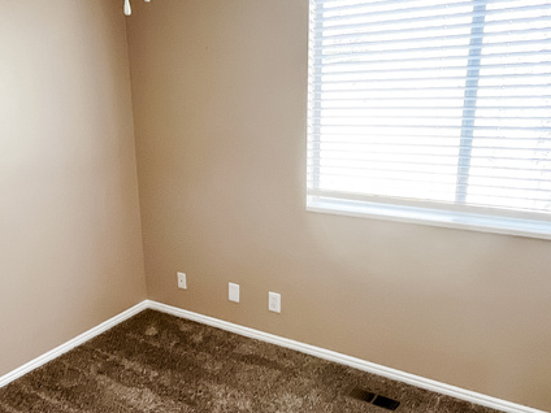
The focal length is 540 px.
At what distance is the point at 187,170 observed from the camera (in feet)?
10.8

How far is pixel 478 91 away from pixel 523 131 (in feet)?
0.78

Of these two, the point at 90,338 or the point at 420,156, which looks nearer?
the point at 420,156

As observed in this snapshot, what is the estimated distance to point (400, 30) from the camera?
8.59ft

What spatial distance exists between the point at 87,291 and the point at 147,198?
73cm

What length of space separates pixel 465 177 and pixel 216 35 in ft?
4.71

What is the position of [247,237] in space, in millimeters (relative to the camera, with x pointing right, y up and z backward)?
(-193, -189, -3208)

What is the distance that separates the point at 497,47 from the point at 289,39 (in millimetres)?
915

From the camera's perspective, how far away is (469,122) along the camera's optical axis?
257cm

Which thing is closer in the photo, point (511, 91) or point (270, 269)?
point (511, 91)

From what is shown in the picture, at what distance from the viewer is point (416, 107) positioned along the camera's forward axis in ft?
8.72

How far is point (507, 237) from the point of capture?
2.57 meters

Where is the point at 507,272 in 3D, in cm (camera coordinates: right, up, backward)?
(96, -30, -259)

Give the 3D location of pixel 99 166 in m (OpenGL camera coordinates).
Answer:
(-1.08, 0.24, -3.15)

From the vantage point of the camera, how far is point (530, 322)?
8.52ft

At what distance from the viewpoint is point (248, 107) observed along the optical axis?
3.00m

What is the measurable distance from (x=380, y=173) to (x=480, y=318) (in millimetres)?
807

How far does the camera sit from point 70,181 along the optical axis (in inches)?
117

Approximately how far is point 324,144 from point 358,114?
0.23m

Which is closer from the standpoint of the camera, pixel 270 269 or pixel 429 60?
pixel 429 60

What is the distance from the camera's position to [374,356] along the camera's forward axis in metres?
2.99
